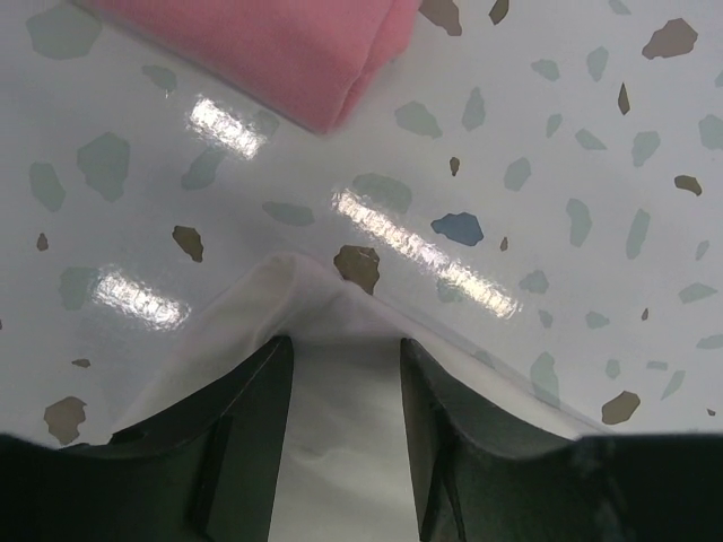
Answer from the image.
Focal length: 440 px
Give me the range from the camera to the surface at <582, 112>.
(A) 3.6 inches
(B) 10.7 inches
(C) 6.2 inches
(C)
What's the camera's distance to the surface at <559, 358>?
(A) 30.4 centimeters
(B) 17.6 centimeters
(B)
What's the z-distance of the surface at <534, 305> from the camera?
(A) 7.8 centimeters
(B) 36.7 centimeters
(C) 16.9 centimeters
(C)
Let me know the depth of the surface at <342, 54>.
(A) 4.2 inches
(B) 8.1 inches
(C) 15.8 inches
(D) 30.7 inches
(A)
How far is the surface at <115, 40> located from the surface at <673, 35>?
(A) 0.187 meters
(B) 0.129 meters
(A)
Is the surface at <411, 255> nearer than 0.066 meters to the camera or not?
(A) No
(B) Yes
(A)
